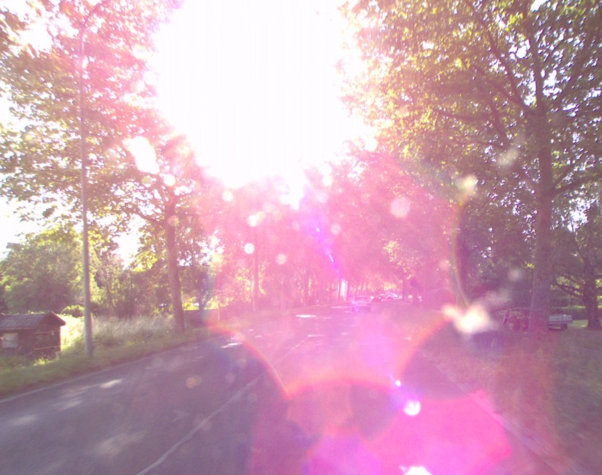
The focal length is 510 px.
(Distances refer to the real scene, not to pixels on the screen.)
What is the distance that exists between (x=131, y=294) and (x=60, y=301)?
32.5m

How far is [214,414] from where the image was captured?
672 centimetres

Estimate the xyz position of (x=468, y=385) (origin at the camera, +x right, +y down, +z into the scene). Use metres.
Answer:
(2.80, 2.43, 8.12)

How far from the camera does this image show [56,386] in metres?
9.58

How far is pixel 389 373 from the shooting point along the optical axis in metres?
9.89

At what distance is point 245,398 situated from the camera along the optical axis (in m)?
7.80

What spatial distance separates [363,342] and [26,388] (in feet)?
33.7

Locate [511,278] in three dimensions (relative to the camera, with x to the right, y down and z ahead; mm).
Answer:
(14464, 2741, 33869)

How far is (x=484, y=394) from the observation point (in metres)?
7.35

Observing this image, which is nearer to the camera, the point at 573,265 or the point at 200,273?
the point at 573,265

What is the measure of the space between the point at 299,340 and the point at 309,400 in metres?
11.0

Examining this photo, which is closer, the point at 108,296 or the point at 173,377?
the point at 173,377

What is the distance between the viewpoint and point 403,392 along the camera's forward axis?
787cm

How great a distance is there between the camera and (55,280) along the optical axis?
249ft

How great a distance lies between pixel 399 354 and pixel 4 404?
8.77m

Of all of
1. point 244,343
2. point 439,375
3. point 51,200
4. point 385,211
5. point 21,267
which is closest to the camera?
point 439,375

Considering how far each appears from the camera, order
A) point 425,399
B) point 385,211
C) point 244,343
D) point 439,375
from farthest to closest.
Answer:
point 385,211 > point 244,343 > point 439,375 > point 425,399

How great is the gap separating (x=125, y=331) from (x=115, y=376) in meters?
24.6

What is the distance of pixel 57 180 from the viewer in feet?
64.0

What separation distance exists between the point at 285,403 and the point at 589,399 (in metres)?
4.05

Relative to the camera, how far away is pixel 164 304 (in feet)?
168

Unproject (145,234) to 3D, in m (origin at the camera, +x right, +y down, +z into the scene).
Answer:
(-7.35, -0.07, 25.71)

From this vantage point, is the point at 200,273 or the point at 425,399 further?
the point at 200,273
